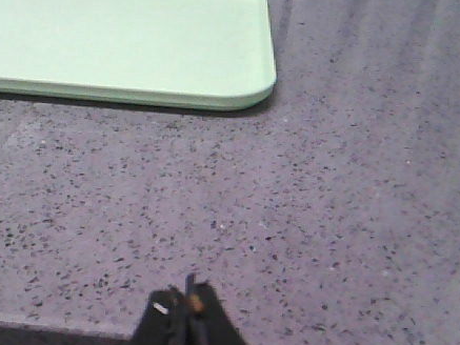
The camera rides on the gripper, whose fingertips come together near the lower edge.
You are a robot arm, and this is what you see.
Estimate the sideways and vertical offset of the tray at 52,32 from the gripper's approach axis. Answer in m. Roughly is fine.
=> The alignment correction needed for the tray at 52,32 in the gripper frame is 0.10 m left and 0.04 m up.
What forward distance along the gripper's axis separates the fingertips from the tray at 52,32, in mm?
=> About 315 mm, forward only.
